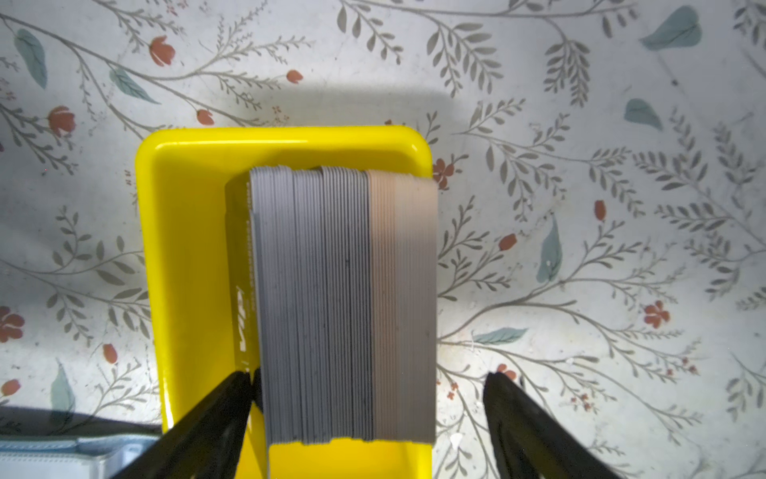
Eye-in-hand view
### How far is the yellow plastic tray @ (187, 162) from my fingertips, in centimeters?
9.6

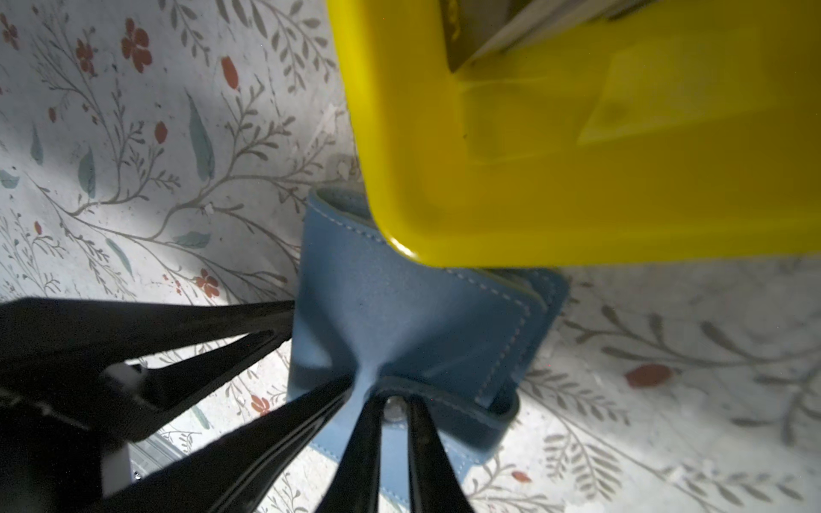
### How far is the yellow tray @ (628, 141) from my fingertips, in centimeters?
9.5

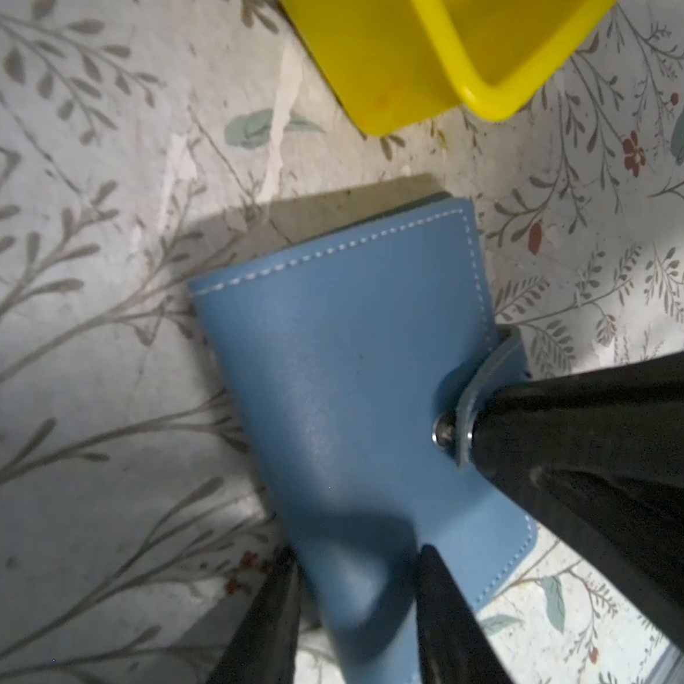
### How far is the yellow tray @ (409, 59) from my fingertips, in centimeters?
10.3

